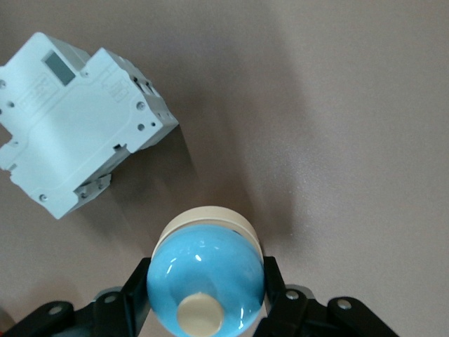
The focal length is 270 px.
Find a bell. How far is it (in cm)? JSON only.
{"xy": [205, 282], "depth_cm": 11.4}
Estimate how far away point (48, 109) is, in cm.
12.3
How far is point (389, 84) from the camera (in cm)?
14.7
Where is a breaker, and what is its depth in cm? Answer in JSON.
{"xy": [74, 123], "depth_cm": 12.3}
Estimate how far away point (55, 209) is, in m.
0.13
